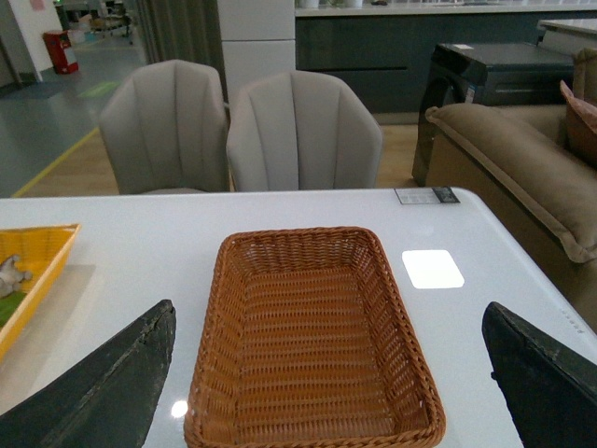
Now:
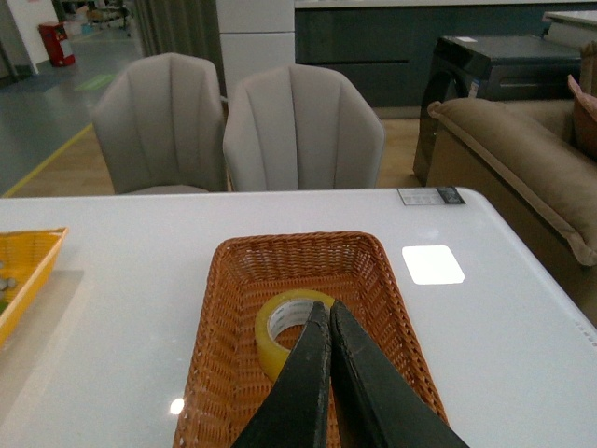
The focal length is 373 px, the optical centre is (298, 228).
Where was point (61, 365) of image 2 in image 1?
[76, 351]
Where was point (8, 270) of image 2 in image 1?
[24, 264]
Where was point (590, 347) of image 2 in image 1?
[579, 337]
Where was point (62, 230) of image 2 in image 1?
[75, 226]
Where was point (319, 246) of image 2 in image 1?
[319, 241]
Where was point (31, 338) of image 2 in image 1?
[47, 326]
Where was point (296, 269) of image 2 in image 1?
[297, 262]
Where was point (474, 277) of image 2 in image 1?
[467, 271]
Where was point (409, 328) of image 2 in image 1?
[403, 313]
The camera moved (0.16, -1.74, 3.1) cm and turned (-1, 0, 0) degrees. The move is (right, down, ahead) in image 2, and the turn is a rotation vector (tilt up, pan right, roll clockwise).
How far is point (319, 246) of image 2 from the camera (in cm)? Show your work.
Match in image 1: (319, 241)
Lens distortion: small
With the camera's turn undone = (319, 241) rotated by (1, 0, 0) degrees = (319, 234)
Shift in y = 234 − 246 = -12 px
Pixels from centre = 234 − 228 = 6 px
Depth = (focal length × move down − pixels from centre × move ahead) ÷ shift = (373 × (-1.74) − 6 × 3.1) ÷ (-12) = (-649.02 − 18.6) ÷ (-12) = -667.62 ÷ (-12) = 55.6 cm
